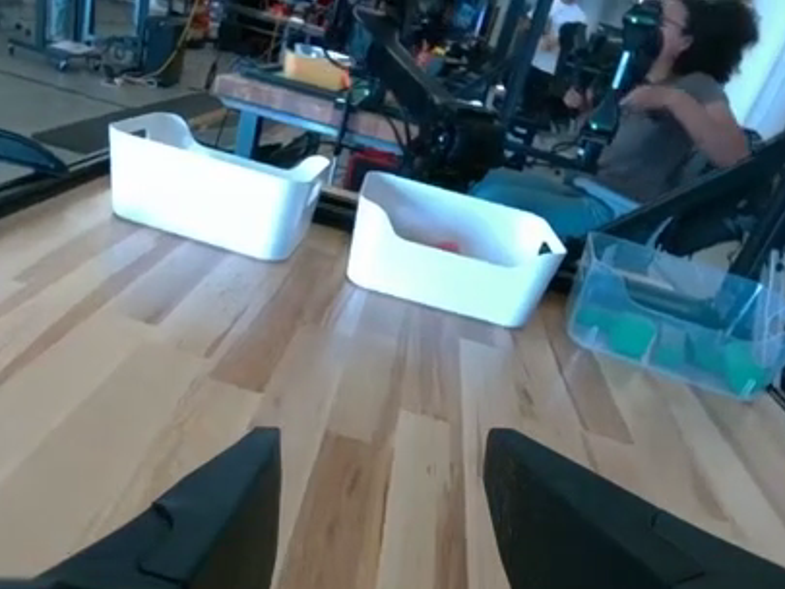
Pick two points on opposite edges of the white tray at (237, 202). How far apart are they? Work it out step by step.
Physical span: about 8.6 cm
Edge pixels: (192, 239), (217, 152)
Apparent span = sqrt((217 - 192)^2 + (239 - 152)^2) = 91 px
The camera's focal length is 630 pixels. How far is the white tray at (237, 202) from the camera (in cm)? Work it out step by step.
Distance = focal length * physical span / apparent span = 630 * 8.6 / 91 = 59.5 cm
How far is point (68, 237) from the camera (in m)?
0.536
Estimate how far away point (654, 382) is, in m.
0.562
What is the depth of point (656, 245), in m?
0.709
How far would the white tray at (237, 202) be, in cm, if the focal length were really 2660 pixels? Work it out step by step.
Distance = focal length * physical span / apparent span = 2660 * 8.6 / 91 = 251.4 cm
